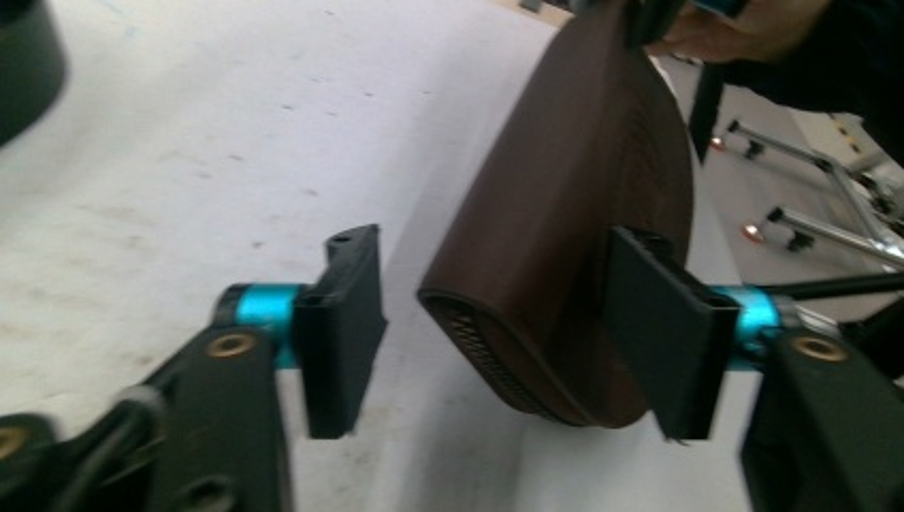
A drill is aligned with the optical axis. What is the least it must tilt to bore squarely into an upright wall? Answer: 46°
